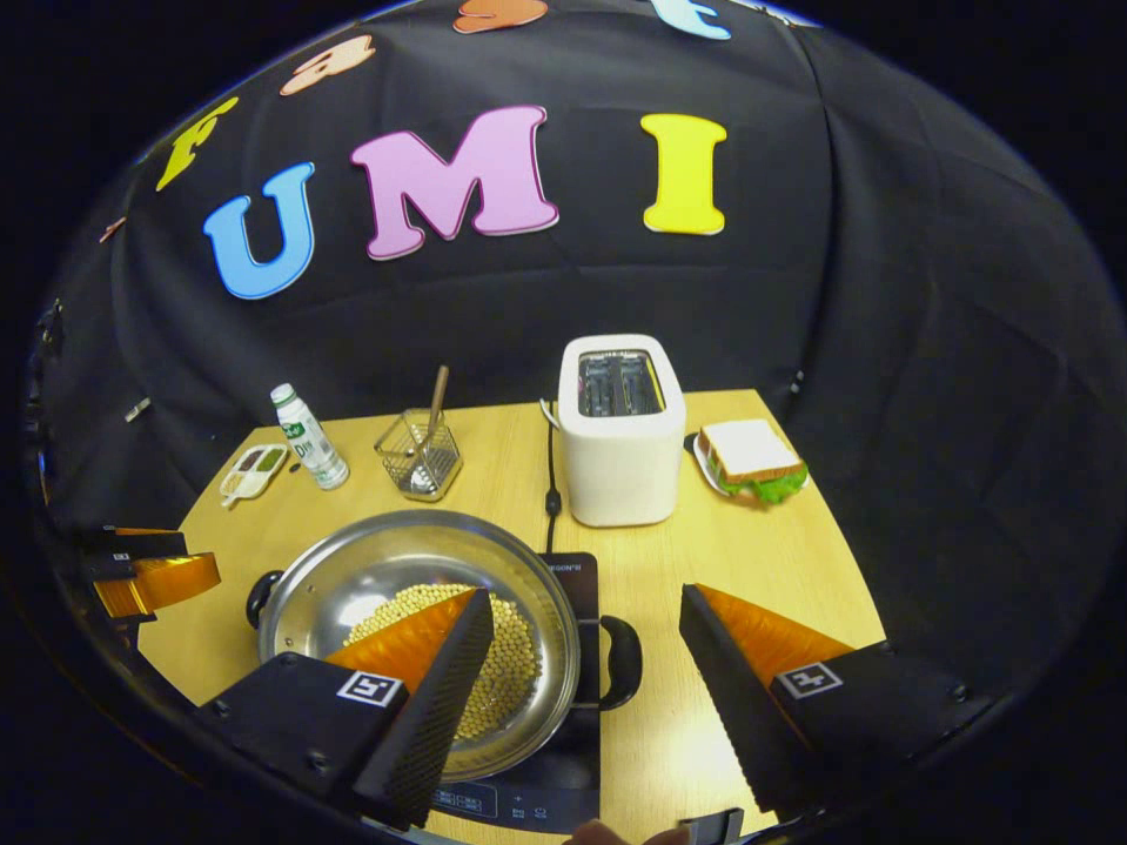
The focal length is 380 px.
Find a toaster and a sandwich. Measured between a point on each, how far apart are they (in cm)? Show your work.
Toaster: pixel (618, 383), depth: about 40.7 cm
Sandwich: pixel (753, 465), depth: about 41.5 cm
Difference across the image: about 19.6 cm
Depth difference = 41.5 - 40.7 = 0.8 cm
Distance = sqrt(difference across the image^2 + depth difference^2) = sqrt(19.6^2 + 0.8^2) = 19.6 cm
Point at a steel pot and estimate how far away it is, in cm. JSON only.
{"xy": [398, 550], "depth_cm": 27.9}
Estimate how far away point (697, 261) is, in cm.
64.2
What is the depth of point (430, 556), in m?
0.281
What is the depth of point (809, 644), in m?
0.080
